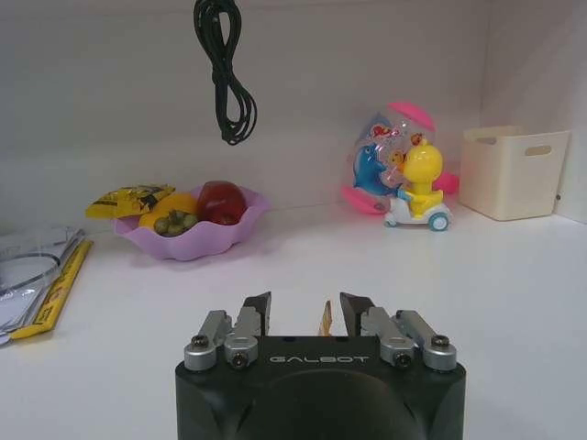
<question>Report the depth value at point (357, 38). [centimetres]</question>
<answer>56.3 cm</answer>
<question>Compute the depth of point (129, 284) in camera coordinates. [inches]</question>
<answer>16.3 in</answer>
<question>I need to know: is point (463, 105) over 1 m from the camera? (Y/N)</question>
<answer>N</answer>
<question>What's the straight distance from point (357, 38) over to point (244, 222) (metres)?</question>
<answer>0.350 m</answer>
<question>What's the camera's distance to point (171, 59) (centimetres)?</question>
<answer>53.2 cm</answer>
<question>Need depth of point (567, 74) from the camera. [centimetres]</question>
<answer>47.3 cm</answer>
